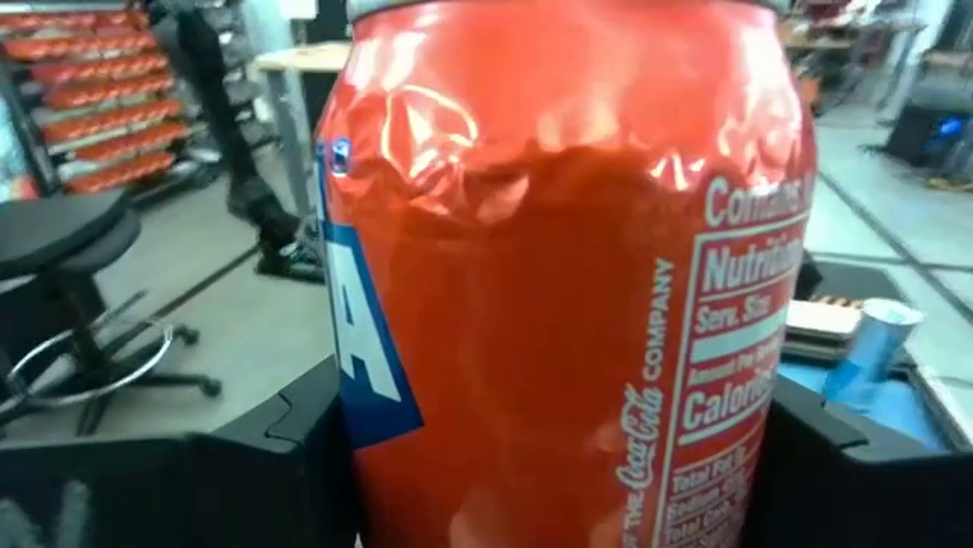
**how far r the fingers from the red can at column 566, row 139**
6.5cm

